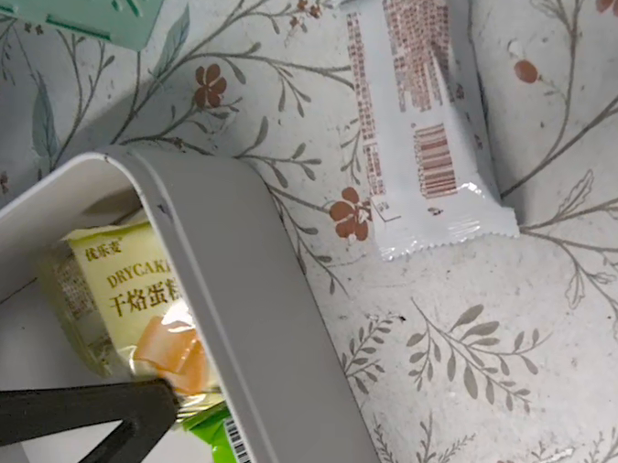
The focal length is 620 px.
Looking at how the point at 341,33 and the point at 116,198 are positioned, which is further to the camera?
the point at 116,198

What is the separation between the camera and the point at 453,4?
197mm

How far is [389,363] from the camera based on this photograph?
0.748 ft

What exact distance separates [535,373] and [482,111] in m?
0.08

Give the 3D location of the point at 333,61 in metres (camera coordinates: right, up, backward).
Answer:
(0.012, 0.056, -0.237)

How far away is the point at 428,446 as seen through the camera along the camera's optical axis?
219mm

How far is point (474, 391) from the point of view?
0.21 m

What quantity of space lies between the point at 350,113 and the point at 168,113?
0.271 feet

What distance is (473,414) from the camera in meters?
0.21

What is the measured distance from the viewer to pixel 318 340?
9.24 inches

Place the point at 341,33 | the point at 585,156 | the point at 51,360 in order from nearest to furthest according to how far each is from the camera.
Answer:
the point at 585,156 < the point at 341,33 < the point at 51,360

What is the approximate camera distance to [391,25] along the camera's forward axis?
206 millimetres

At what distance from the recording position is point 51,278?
293 millimetres

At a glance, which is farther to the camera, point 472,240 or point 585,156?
point 472,240

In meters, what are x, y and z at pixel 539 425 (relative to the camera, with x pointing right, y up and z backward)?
(0.079, -0.062, -0.195)

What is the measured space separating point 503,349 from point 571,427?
0.04 meters

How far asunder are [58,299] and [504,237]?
190 millimetres

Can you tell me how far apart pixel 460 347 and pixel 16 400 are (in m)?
0.15

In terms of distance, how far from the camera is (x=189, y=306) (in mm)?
198

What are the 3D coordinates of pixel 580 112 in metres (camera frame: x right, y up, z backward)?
(0.086, 0.036, -0.186)

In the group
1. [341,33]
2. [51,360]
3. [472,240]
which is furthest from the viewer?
[51,360]

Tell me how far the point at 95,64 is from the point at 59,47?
22 mm
